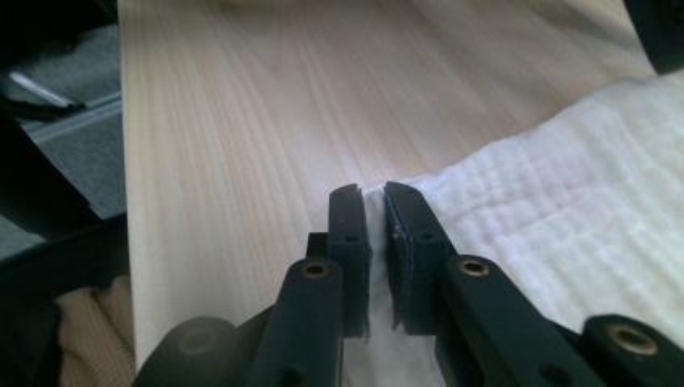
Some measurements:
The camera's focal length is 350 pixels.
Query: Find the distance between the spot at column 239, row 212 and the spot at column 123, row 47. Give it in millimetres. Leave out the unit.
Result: 130
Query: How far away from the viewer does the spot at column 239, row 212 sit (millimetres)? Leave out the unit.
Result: 128
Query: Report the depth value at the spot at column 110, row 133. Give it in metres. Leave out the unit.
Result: 1.122
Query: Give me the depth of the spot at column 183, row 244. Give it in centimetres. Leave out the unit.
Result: 12.5
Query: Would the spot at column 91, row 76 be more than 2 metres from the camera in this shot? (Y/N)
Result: N
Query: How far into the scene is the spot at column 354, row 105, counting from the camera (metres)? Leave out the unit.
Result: 0.146
